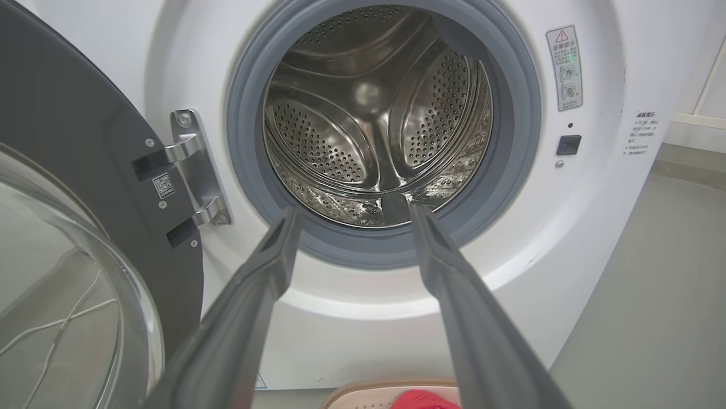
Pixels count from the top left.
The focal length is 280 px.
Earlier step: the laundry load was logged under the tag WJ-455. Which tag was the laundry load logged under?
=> WJ-455
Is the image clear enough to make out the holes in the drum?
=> Yes, the drum holes are clear.
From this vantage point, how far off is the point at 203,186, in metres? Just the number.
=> 0.327
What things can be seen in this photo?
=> Washing machine, open door, metal drum, gripper fingers, basket with something red, floor
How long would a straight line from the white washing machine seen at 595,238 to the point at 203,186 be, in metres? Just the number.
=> 0.492
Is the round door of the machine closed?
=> No, it is open.
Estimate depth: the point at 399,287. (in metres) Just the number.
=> 0.418
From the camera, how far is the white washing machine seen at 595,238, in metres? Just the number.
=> 0.351
